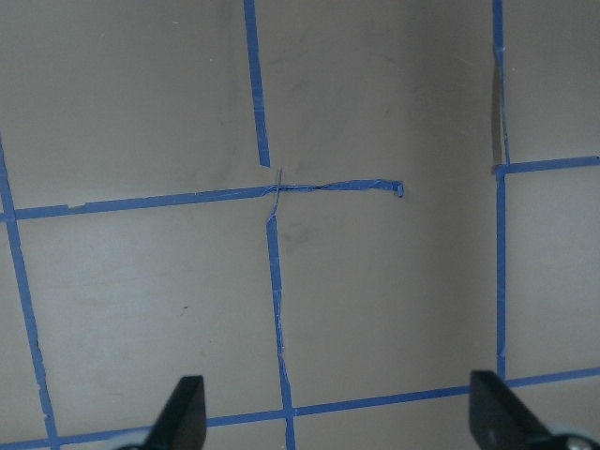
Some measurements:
The depth at the spot at pixel (352,313) is 45.3 centimetres.
The estimated depth of the spot at pixel (429,394) from the camera is 47.6 centimetres.
The spot at pixel (141,412) appears at a camera distance of 45.2 centimetres.
